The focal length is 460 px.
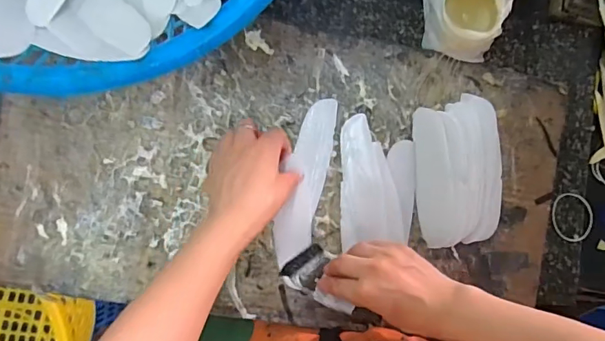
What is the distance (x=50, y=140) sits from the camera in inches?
20.81

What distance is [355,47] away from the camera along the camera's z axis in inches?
20.77

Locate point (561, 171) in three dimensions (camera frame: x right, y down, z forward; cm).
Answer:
(32.0, 0.1, 53.6)

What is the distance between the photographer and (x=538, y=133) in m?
0.523

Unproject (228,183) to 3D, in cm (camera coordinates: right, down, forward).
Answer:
(-6.5, 1.2, 43.4)

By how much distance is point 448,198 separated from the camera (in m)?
0.512

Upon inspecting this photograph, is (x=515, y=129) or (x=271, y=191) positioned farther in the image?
(x=515, y=129)

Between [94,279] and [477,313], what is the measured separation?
397 mm

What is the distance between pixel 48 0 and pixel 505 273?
0.563 meters

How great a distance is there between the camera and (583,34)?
0.529 metres

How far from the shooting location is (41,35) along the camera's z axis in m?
0.463

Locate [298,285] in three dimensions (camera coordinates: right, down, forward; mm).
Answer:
(-3, 126, 513)

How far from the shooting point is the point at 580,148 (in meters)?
0.531

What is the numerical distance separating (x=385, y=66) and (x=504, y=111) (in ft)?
0.496

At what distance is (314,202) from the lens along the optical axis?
0.521 meters

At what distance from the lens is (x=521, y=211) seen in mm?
526

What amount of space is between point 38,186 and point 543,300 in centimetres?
58.1

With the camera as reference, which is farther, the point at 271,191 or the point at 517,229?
the point at 517,229

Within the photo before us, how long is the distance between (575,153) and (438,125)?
7.26 inches

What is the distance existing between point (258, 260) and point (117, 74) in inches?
9.38

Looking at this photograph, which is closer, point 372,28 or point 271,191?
point 271,191
